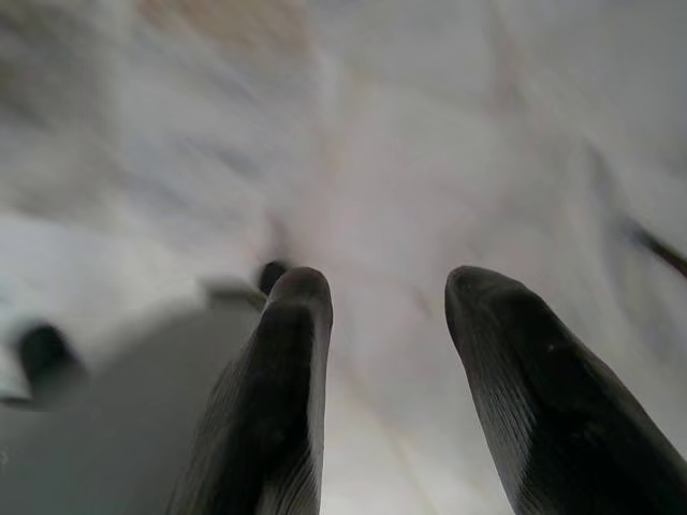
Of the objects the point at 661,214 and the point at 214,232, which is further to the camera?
the point at 661,214

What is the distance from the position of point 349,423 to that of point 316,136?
459 mm

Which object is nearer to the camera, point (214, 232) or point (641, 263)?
point (214, 232)

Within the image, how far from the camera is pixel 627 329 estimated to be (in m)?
0.844

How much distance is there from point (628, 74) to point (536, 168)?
0.959 feet

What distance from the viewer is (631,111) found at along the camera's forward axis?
880 mm

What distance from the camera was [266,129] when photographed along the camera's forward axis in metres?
0.680

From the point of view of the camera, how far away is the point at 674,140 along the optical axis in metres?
0.889

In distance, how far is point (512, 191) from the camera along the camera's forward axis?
2.733 feet

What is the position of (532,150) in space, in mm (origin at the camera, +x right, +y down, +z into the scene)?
(369, -200, 845)

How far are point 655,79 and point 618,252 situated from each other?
37.1cm

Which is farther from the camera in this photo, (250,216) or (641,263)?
(641,263)

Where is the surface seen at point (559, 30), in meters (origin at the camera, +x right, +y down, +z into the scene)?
(0.434, -0.448, 0.869)

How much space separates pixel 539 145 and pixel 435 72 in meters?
0.249

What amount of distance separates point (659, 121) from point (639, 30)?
0.193m

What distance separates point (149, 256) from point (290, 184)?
238 millimetres

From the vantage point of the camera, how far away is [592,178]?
2.819 feet

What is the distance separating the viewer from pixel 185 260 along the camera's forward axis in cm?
65.0

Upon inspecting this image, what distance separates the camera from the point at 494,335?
0.238 feet

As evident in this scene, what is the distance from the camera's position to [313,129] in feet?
2.315

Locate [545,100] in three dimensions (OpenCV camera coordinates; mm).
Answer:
(400, -303, 856)
